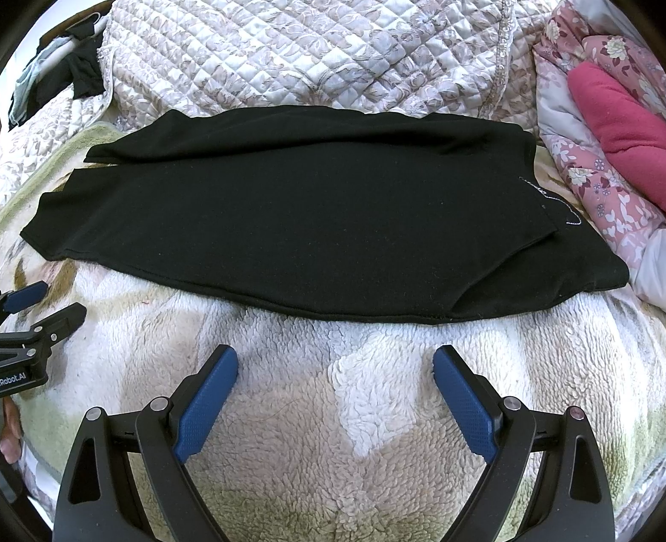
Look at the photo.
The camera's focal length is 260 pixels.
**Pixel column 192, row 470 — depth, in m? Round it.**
0.07 m

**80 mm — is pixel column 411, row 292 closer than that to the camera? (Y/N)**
N

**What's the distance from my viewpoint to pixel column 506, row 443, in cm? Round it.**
5 cm

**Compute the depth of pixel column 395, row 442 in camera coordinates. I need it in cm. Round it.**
8 cm

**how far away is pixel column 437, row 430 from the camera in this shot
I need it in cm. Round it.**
9 cm

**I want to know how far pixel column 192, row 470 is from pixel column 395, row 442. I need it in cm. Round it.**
8 cm

